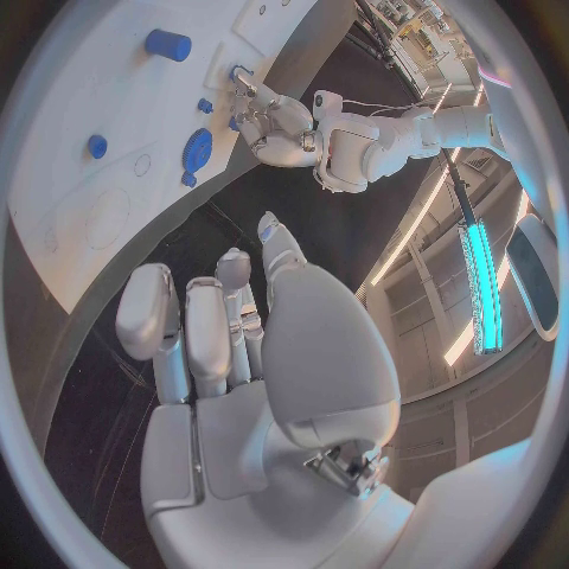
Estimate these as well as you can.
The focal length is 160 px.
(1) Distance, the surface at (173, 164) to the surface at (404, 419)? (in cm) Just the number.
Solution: 220.3
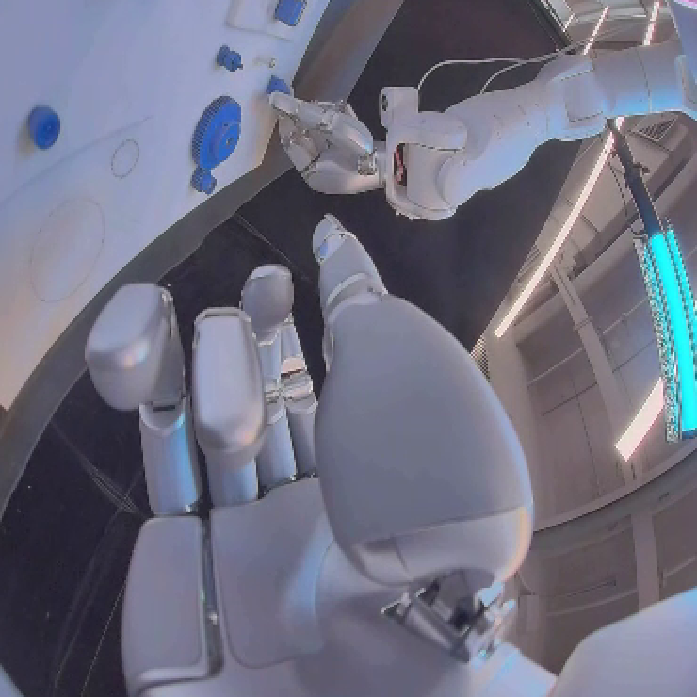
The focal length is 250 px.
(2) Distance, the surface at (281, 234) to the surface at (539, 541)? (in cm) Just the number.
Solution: 211.7
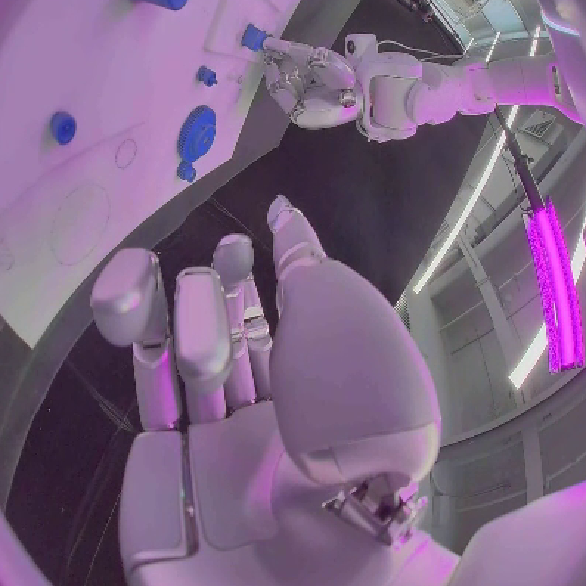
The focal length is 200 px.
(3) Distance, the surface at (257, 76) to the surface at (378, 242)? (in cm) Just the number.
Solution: 106.1
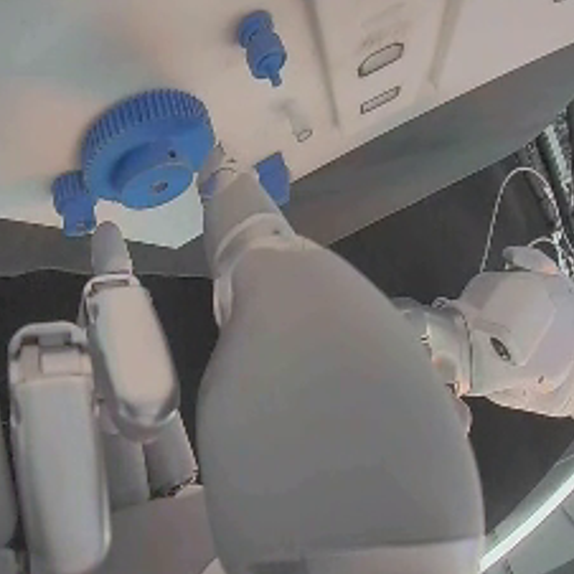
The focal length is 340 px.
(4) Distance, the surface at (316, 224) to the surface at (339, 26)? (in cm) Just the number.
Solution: 34.4
